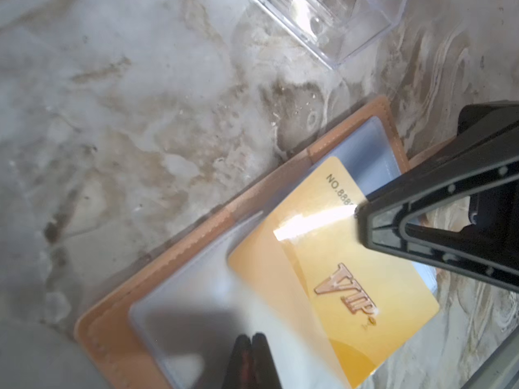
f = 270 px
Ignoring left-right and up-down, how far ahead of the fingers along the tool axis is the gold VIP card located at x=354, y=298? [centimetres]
2.1 cm more.
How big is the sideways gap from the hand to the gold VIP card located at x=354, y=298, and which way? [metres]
I'd say 0.044 m to the right.
